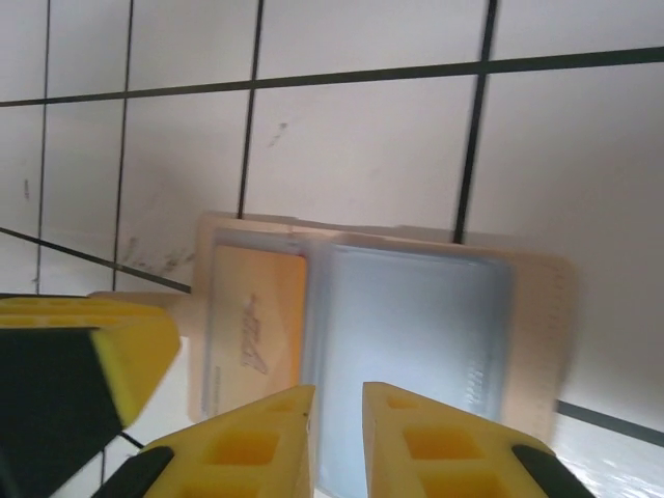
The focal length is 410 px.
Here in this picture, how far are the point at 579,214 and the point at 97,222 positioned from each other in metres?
0.257

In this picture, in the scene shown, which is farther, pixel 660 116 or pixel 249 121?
pixel 249 121

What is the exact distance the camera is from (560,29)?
0.117 metres

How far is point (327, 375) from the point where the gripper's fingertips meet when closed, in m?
0.064

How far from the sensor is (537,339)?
117 millimetres

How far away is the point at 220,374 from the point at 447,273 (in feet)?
0.393

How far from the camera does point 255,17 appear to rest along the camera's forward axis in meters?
0.179

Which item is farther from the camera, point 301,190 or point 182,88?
point 182,88

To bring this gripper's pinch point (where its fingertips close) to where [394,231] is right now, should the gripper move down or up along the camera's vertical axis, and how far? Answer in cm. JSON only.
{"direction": "up", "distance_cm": 4.2}

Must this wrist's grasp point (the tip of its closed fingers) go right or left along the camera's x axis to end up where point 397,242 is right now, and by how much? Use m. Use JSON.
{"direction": "right", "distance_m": 0.021}

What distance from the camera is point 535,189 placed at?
0.122 metres

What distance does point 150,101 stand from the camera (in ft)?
0.723

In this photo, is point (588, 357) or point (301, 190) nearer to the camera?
point (588, 357)

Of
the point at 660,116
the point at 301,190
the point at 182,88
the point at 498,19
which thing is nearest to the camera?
the point at 660,116

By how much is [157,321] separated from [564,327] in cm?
13.6

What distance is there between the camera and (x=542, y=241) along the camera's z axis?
121 millimetres

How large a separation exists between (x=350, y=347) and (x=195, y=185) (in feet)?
0.373

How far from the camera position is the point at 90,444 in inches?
5.00

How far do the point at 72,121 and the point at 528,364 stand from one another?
0.971 ft

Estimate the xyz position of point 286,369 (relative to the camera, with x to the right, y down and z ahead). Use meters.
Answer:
(-0.018, 0.048, 0.167)

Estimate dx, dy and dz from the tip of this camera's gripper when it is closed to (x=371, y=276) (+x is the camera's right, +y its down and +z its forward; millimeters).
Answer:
(12, -26, 52)

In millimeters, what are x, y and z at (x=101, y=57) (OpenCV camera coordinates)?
(-140, -119, 246)

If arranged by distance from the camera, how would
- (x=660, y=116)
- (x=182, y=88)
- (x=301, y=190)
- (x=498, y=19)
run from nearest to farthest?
(x=660, y=116), (x=498, y=19), (x=301, y=190), (x=182, y=88)

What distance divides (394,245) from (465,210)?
2.7 cm

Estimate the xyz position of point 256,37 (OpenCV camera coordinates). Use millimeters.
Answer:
(-33, -95, 179)

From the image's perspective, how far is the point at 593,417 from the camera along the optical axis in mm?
114

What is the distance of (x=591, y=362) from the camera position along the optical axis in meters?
0.113
